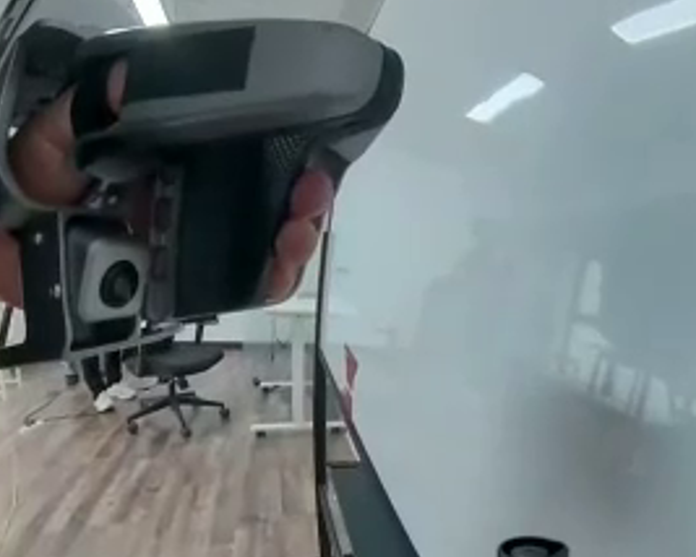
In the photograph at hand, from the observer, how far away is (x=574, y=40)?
174 mm

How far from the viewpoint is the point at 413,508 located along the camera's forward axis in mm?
305

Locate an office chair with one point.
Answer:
(173, 365)

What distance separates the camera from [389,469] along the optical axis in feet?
1.264

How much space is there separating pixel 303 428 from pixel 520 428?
7.984ft

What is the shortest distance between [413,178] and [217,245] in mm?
306

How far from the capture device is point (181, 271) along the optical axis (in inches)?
5.94

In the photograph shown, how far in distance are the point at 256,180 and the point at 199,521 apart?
198.0cm

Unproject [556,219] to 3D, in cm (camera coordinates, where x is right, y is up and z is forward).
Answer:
(9.1, 3.1, 16.7)

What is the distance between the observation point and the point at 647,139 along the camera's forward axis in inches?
4.58

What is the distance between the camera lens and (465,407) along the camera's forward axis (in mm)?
231

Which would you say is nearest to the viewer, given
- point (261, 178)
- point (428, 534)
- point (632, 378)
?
point (632, 378)

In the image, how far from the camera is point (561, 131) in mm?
173

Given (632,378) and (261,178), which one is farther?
(261,178)

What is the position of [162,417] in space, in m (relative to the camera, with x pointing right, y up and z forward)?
(-1.338, -0.876, 2.797)

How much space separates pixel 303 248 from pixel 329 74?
6.3 centimetres

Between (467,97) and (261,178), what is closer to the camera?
(261,178)

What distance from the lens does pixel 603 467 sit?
0.359ft

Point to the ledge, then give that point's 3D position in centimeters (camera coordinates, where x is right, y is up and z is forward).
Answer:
[374,524], at (0.9, -22.7, 33.5)
